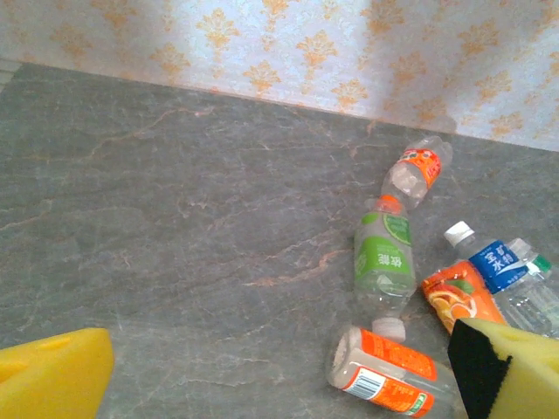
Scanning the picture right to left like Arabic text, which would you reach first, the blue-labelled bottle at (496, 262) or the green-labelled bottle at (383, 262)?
The blue-labelled bottle
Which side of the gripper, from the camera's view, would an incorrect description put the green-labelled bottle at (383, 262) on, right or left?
Left
